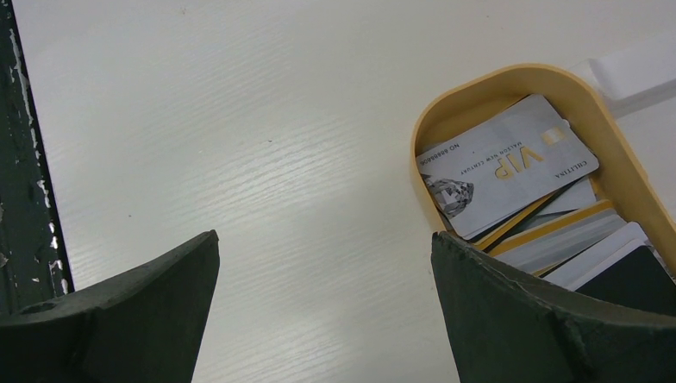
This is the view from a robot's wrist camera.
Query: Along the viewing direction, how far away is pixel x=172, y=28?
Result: 29.2 cm
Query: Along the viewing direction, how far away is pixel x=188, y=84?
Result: 28.0 cm
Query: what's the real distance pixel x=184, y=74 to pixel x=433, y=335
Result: 25.5 cm
